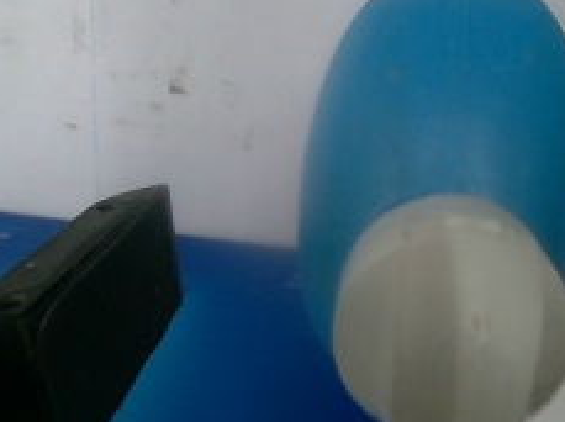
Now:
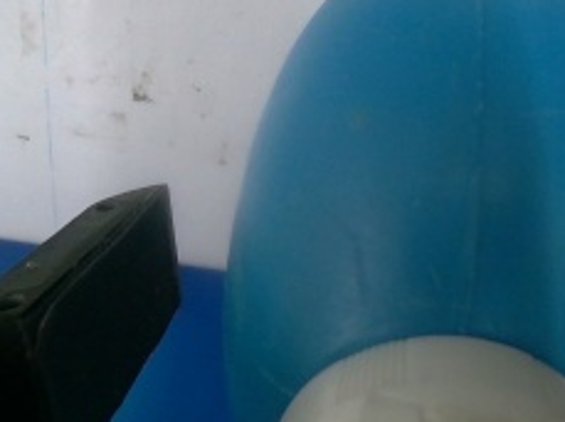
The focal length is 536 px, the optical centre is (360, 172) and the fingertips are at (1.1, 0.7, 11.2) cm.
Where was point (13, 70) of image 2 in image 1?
[65, 67]
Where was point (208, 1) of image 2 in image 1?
[237, 6]
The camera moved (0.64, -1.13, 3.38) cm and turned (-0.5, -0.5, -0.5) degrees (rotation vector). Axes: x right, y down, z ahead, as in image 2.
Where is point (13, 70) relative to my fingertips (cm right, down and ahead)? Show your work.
Match in image 1: (65, 67)
Lens distortion: small
Without the rotation = (65, 67) rotated by (0.5, 0.5, 0.5) degrees = (71, 60)
Parallax in x = 71 - 13 = 58 px
Pixels from centre = 71 - 360 = -289 px
Depth = (focal length * move right - pixels from centre * move ahead) / parallax = (536 * 0.64 - (-289) * 3.38) / 58 = (343.04 - (-976.82)) / 58 = 1319.86 / 58 = 22.8 cm
Right of the camera ≈ -14.9 cm
Down from the camera ≈ -4.4 cm
Offset = (right, down, depth) - fingertips = (-14.9, -4.4, 22.8) - (1.1, 0.7, 11.2) = (-16.0, -5.1, 11.6) cm
Is that point where the fingertips would close? no
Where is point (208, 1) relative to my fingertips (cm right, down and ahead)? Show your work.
Match in image 1: (237, 6)
Lens distortion: small
Without the rotation = (237, 6) rotated by (0.5, 0.5, 0.5) degrees = (243, 0)
Parallax in x = 243 - 208 = 35 px
Pixels from centre = 243 - 360 = -117 px
Depth = (focal length * move right - pixels from centre * move ahead) / parallax = (536 * 0.64 - (-117) * 3.38) / 35 = (343.04 - (-395.46)) / 35 = 738.5 / 35 = 21.1 cm
Right of the camera = (x - centre x) * depth / focal length = (208 - 360) * 21.1 / 536 = -6.0 cm
Down from the camera = (y - centre y) * depth / focal length = (1 - 172) * 21.1 / 536 = -6.7 cm
Offset = (right, down, depth) - fingertips = (-6.0, -6.7, 21.1) - (1.1, 0.7, 11.2) = (-7.1, -7.4, 9.9) cm
Is that point where the fingertips would close? no
